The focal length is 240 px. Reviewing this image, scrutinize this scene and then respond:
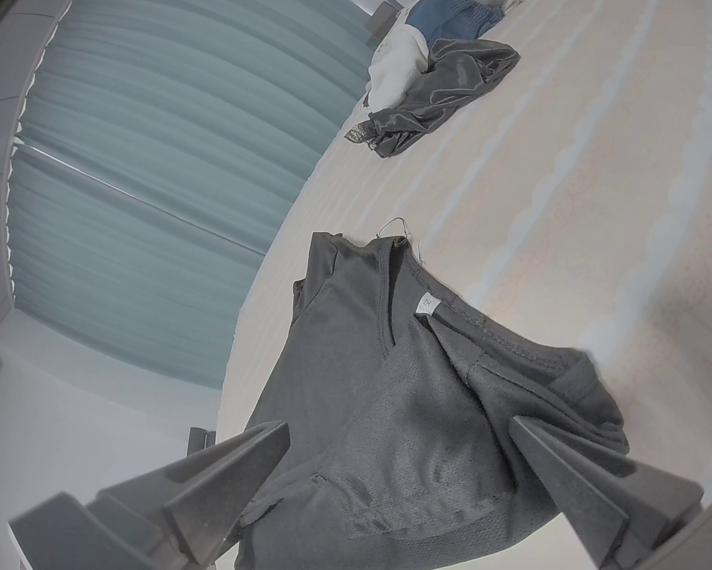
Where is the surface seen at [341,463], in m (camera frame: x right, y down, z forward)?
(-0.013, 0.120, 0.141)

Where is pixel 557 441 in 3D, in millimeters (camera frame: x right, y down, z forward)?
(62, 49, 51)

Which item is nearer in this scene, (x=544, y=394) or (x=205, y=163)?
(x=544, y=394)

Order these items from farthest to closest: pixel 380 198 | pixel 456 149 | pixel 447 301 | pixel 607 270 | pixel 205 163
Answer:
pixel 205 163
pixel 380 198
pixel 456 149
pixel 447 301
pixel 607 270

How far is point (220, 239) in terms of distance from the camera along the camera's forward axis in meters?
1.571

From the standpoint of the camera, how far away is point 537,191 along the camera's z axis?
12.3cm

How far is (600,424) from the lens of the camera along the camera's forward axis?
0.054 metres

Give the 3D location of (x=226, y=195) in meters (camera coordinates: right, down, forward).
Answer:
(-0.835, -0.569, 1.446)

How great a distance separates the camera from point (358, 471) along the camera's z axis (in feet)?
0.420

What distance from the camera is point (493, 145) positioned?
17.1cm

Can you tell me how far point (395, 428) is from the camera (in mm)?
121

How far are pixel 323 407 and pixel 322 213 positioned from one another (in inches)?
17.22

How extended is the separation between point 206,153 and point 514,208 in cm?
171.3

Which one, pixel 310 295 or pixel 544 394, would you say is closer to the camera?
pixel 544 394

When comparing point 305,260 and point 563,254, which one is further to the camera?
point 305,260

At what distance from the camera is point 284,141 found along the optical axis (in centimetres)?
136.7

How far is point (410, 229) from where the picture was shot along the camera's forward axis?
0.227 m

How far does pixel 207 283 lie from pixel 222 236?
394 mm

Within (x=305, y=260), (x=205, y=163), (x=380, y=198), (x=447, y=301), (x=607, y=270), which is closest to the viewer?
(x=607, y=270)

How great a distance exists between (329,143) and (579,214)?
1.614 meters

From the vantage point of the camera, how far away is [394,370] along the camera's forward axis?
0.463 feet

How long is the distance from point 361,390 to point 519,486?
14.2 centimetres

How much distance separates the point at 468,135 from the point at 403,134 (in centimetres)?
12.9
